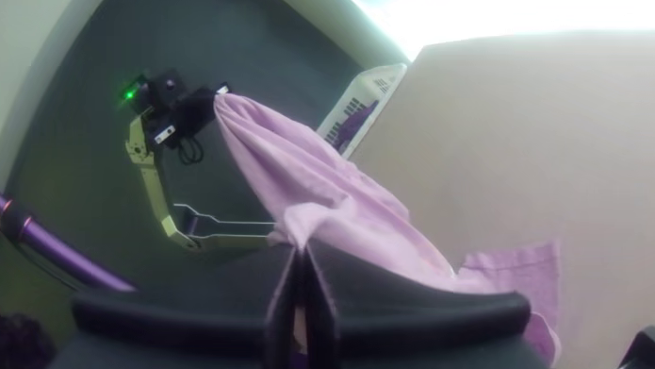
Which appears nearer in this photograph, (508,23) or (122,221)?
(508,23)

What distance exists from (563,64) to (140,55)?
1.77 meters

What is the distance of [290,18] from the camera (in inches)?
65.65

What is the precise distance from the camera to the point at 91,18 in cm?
123.6

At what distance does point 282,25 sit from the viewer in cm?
165.6

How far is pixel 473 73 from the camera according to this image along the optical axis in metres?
0.70

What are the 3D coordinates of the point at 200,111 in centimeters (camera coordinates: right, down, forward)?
(-17.0, -9.7, 40.4)

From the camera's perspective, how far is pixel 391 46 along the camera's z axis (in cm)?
140.9

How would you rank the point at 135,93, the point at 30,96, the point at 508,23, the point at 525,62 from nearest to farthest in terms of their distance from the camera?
the point at 135,93
the point at 525,62
the point at 508,23
the point at 30,96

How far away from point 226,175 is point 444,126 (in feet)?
4.11

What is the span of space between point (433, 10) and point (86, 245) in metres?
2.04

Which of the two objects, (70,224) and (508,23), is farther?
(70,224)

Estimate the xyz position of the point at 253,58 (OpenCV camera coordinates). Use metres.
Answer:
(-0.394, -0.678, 1.631)

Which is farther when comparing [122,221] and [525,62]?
[122,221]

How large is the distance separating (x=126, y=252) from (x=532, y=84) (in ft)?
6.30

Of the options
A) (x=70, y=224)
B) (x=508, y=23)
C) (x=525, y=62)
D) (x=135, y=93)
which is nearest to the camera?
(x=135, y=93)

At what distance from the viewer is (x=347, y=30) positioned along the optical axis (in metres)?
1.54

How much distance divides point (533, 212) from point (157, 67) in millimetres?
1708

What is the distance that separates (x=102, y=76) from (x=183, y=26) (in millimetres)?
522

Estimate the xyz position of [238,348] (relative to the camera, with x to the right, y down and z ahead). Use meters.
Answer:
(-0.011, 0.022, 0.037)

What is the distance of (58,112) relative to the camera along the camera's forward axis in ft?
4.18

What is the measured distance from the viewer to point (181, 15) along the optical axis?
1438 mm

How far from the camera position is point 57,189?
133.3 cm
